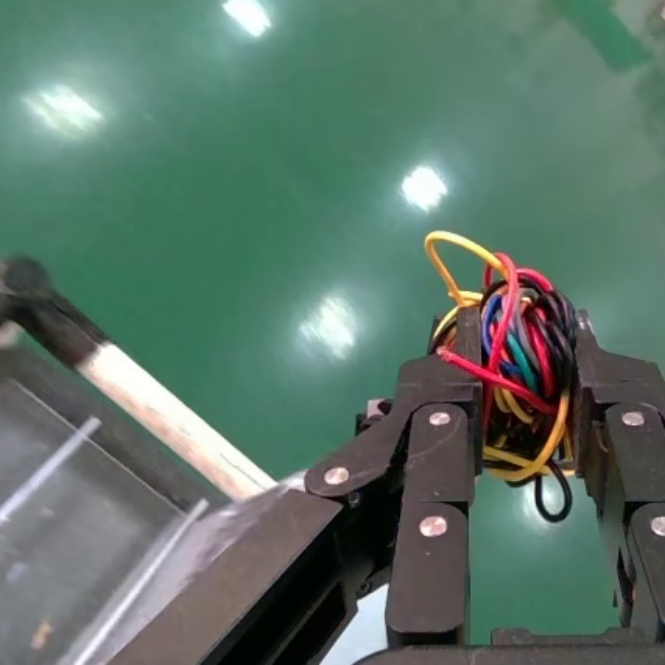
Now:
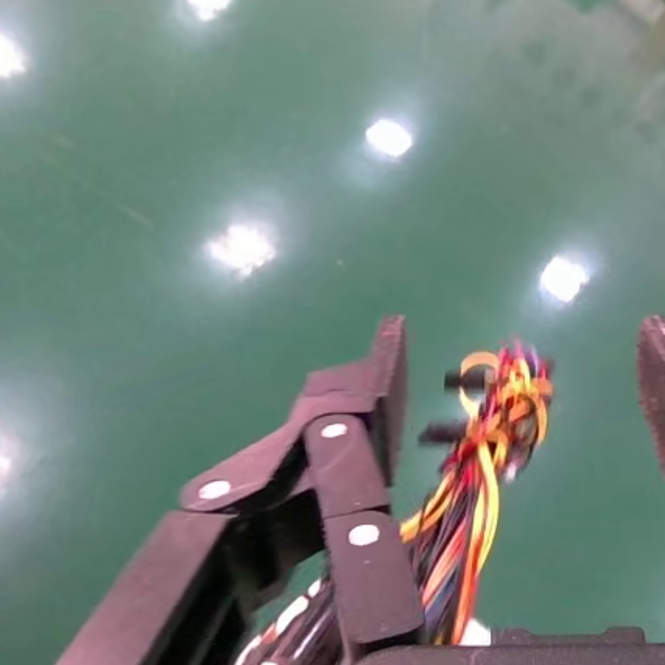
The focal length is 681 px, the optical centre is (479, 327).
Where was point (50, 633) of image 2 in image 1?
out of view
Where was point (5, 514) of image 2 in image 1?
out of view
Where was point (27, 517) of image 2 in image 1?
out of view
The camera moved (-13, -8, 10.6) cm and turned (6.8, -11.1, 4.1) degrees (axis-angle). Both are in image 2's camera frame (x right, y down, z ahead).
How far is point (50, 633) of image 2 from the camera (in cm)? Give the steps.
Match in image 1: out of view, so can't triangulate
Depth by eye ≈ 93.1 cm
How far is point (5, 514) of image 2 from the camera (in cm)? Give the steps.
Match in image 1: out of view, so can't triangulate
Depth by eye ≈ 98.1 cm
